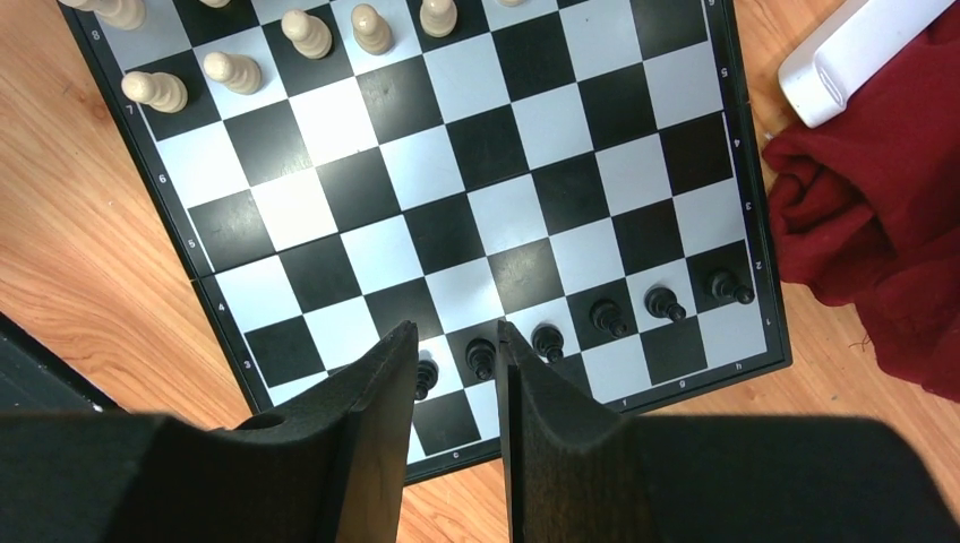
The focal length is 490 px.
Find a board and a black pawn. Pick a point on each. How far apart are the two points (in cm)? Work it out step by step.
Board: at (478, 178), depth: about 22.8 cm
Black pawn: at (661, 304), depth: about 23.8 cm
Difference in the image plane: about 10.8 cm
Depth difference = 23.8 - 22.8 = 1.0 cm
Distance = sqrt(difference in the image plane^2 + depth difference^2) = sqrt(10.8^2 + 1.0^2) = 10.8 cm
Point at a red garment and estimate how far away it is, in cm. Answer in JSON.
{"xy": [865, 195], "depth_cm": 20.1}
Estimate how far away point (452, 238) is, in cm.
23.4
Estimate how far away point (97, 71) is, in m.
0.210
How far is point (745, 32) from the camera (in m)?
0.235
